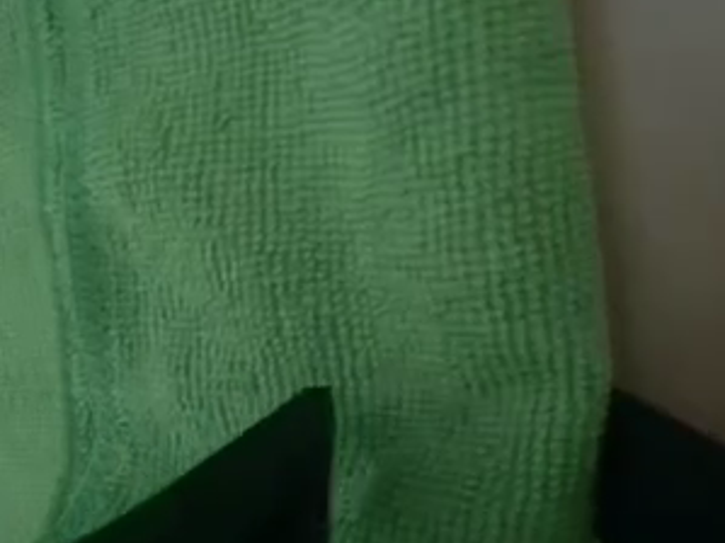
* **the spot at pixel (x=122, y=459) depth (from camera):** 14 cm
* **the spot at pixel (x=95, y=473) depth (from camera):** 14 cm
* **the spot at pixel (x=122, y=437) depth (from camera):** 14 cm
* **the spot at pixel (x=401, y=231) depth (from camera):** 11 cm
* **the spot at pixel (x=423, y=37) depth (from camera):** 10 cm
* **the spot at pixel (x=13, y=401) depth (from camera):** 16 cm
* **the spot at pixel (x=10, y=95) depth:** 15 cm
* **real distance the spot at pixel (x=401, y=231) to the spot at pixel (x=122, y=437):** 7 cm
